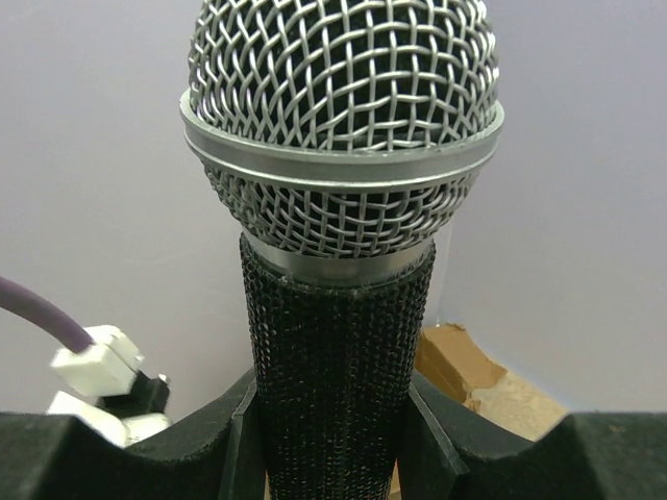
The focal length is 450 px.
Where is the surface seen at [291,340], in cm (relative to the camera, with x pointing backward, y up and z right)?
(-8.3, -1.7, -0.8)

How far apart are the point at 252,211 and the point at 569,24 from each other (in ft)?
2.053

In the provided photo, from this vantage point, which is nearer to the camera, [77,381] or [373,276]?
[373,276]

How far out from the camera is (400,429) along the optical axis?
0.334 feet

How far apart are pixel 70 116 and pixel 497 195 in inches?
22.39

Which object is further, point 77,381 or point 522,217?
point 522,217

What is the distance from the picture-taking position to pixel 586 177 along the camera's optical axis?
0.574 meters

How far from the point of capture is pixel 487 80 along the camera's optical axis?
0.066 meters

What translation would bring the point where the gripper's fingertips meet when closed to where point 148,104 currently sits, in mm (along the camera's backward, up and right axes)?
(-297, 179, -180)

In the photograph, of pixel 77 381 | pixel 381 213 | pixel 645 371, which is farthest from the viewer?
pixel 645 371

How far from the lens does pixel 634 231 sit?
0.542 metres

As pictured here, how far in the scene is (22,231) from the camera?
426 millimetres

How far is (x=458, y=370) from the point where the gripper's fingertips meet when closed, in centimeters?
46.4

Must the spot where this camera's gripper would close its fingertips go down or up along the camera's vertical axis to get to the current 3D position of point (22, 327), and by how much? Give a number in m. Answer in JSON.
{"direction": "down", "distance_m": 0.041}

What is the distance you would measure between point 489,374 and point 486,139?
0.554 m

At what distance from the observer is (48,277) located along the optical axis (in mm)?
454

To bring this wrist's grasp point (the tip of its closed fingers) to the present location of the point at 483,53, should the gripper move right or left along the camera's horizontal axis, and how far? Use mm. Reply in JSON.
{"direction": "right", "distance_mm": 21}

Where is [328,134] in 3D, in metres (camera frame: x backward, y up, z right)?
(-0.059, 0.015, -0.001)

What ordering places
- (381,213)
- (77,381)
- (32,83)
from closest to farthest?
(381,213), (77,381), (32,83)

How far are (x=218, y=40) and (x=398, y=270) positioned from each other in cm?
4.5

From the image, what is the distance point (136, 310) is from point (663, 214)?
618mm

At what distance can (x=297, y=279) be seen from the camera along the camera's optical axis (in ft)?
0.252

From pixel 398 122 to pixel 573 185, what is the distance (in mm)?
618

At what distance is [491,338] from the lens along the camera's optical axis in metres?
0.781

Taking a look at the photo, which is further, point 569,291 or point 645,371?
point 569,291

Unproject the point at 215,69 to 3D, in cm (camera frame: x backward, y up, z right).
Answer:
(-6.4, 2.6, -1.7)

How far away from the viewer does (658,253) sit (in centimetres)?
52.5
